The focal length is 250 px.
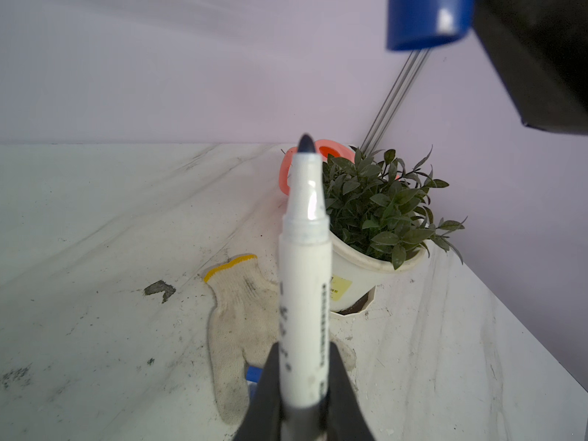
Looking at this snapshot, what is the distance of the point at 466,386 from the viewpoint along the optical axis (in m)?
0.347

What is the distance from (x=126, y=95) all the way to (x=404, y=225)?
0.432 m

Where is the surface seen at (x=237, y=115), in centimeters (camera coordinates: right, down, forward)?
(-11.2, -19.7, 50.0)

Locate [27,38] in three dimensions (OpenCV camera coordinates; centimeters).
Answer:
(-31.1, -20.0, 30.3)

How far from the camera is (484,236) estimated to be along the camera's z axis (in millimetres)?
559

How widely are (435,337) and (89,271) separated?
478 mm

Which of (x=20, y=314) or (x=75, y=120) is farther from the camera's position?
(x=75, y=120)

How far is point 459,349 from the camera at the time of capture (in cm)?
38.6

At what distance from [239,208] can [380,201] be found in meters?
0.261

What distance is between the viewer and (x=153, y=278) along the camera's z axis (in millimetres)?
309

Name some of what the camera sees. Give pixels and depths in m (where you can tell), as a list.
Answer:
- potted plant (379,202): 0.231 m
- blue pen cap (427,22)
- white pen (305,267): 0.057 m

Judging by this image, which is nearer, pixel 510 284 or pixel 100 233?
pixel 100 233

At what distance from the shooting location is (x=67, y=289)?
27.5 cm

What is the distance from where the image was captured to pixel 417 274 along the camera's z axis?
46.7 cm

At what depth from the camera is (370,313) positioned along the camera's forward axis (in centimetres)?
37.6

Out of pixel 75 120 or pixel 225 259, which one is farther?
pixel 75 120

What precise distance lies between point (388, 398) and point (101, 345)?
322 millimetres

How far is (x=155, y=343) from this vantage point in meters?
0.268
